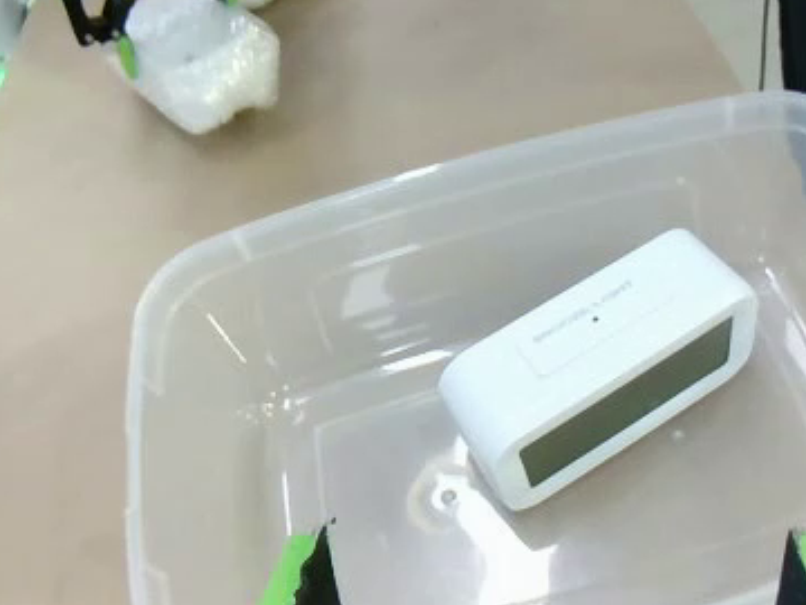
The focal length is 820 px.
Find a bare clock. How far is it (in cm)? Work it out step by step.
Pixel: (598, 359)
Endpoints: (469, 446), (743, 282)
Apparent size = sqrt((743 - 469)^2 + (446 - 282)^2) = 319 px
Real size: about 13.2 cm
Depth = focal length * real size / apparent size = 820 * 13.2 / 319 = 33.9 cm
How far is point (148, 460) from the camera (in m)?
0.297
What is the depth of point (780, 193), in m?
0.379
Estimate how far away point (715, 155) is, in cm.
36.1
